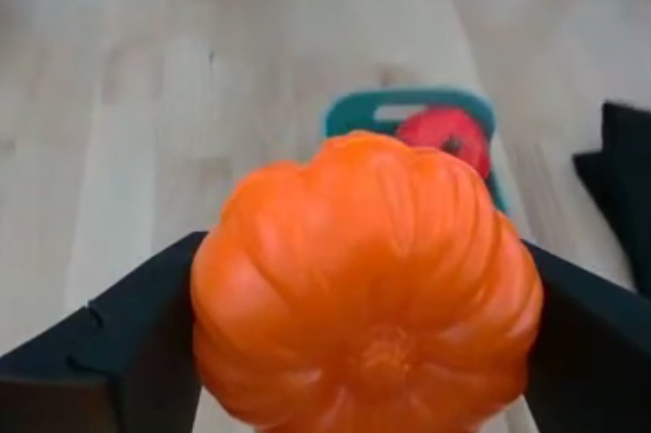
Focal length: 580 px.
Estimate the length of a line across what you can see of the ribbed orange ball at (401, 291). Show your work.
Actual size ~ 4.8 cm
Edges: (199, 375), (521, 242)
Size in the image = sqrt((521 - 199)**2 + (375 - 242)**2) = 348 px
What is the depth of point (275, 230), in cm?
7.4
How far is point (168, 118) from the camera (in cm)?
39.9
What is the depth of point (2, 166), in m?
0.370
